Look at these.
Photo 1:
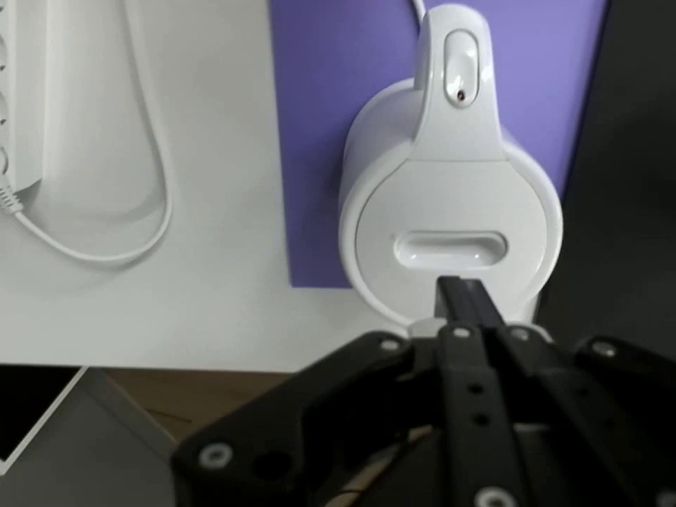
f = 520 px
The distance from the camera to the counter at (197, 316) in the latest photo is 52.7cm.
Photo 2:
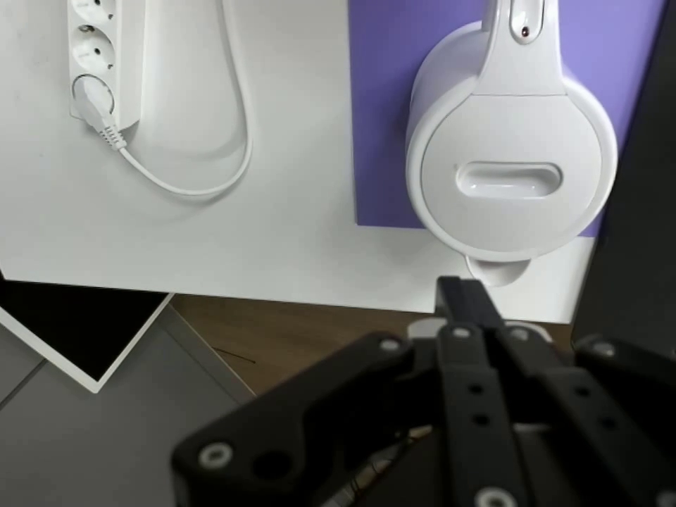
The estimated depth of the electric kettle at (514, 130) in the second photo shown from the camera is 28.1cm.
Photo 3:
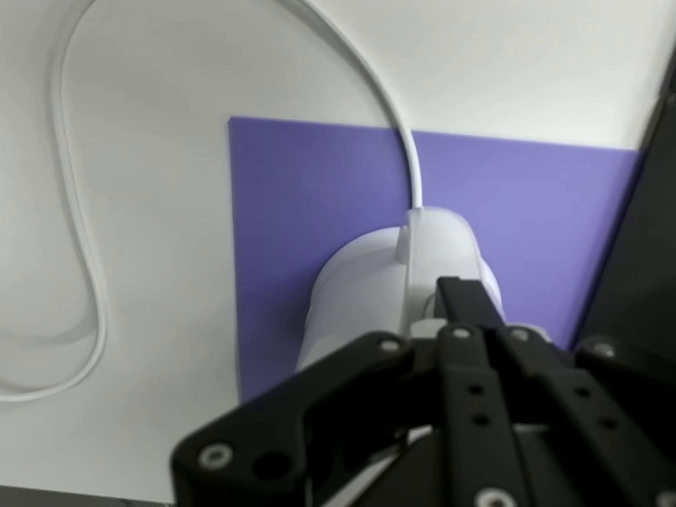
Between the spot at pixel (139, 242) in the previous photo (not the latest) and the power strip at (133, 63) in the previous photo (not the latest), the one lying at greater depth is the spot at pixel (139, 242) in the previous photo (not the latest).
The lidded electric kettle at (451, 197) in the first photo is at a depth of 26.0cm.
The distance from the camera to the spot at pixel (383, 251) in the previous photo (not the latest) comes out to 54.9cm.
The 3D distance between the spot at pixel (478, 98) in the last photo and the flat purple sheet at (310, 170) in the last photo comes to 11.1cm.
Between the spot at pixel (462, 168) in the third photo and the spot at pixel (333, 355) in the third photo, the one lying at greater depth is the spot at pixel (462, 168) in the third photo.
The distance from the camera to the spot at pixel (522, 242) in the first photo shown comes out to 27.0cm.
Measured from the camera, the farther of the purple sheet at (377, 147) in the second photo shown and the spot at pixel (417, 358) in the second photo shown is the purple sheet at (377, 147) in the second photo shown.
